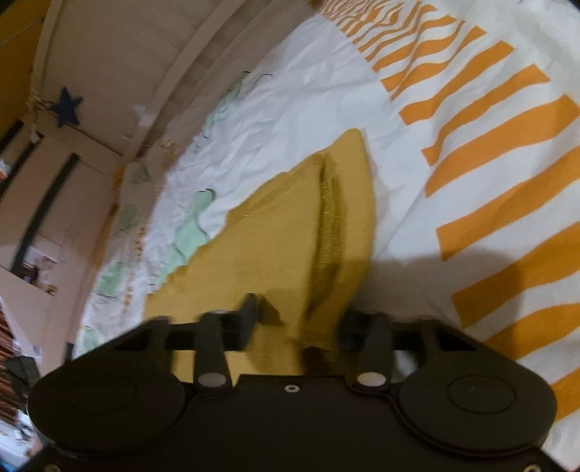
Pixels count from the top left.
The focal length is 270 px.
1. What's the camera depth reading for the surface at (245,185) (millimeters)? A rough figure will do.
About 282mm
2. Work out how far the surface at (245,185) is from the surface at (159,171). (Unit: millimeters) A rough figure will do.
About 918mm
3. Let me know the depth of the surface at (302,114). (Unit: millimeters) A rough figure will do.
About 249mm
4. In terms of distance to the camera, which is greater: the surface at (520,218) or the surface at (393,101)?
The surface at (393,101)
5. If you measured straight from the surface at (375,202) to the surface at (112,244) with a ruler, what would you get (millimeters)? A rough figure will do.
About 1056mm
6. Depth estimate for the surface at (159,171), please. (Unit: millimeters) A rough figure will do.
About 1012mm
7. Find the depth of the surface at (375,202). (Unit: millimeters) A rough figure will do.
About 146mm
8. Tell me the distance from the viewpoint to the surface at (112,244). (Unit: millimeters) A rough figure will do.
About 888mm
